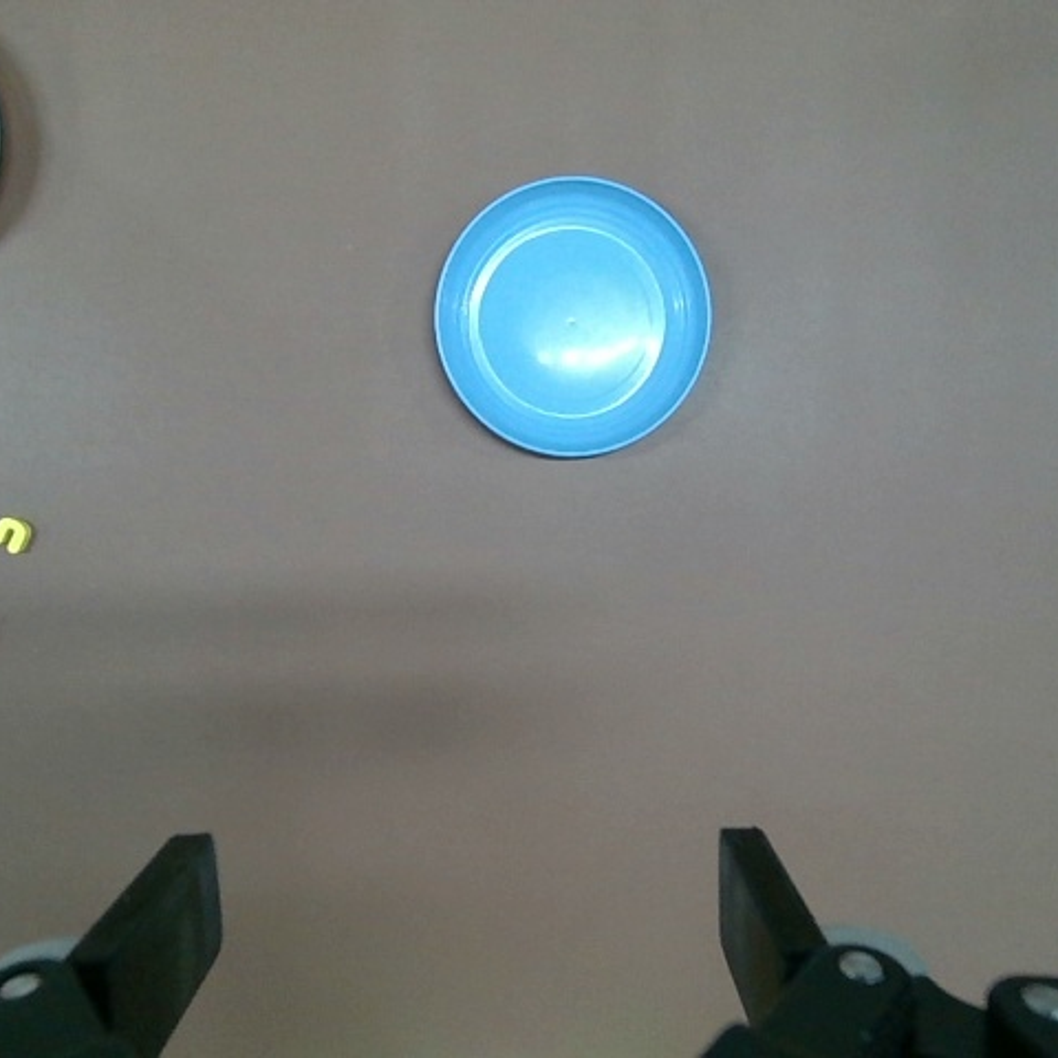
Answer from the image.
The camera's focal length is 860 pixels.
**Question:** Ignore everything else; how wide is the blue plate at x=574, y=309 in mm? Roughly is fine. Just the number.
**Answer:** 196

